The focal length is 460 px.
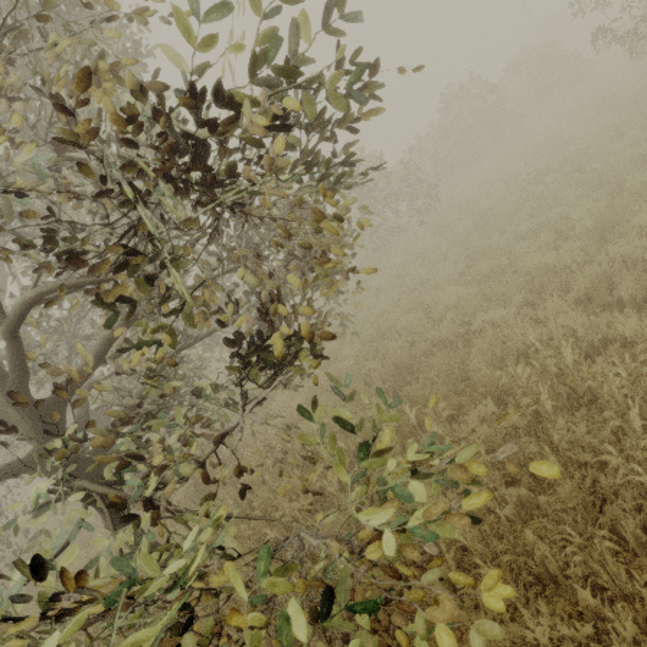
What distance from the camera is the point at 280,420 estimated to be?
8801mm

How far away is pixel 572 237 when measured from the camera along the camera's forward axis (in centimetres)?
857

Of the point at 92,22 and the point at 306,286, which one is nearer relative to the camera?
the point at 92,22

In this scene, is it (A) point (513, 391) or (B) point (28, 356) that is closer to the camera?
(B) point (28, 356)

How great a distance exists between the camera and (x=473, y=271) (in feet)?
33.0

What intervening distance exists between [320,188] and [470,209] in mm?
13077

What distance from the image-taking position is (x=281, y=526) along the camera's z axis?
5.62 meters

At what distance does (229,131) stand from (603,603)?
13.2 feet

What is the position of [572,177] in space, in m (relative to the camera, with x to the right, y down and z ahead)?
(5.51, -3.16, 10.98)

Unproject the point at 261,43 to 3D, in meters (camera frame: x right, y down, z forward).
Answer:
(-0.33, -1.42, 2.52)

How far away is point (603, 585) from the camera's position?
11.0 feet

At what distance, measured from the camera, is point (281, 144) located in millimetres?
2214

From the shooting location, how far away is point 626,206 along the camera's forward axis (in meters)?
7.92

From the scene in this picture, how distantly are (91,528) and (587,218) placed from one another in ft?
29.3

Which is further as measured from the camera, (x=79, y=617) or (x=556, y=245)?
(x=556, y=245)

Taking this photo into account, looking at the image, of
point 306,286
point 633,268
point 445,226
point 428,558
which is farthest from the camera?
point 445,226

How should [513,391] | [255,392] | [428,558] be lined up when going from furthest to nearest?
[255,392] → [513,391] → [428,558]

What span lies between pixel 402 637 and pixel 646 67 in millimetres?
18933

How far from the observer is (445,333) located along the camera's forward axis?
8.06m

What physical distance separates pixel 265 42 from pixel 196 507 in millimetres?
7660

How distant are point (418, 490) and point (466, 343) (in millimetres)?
6454

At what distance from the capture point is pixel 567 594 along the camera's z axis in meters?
3.48
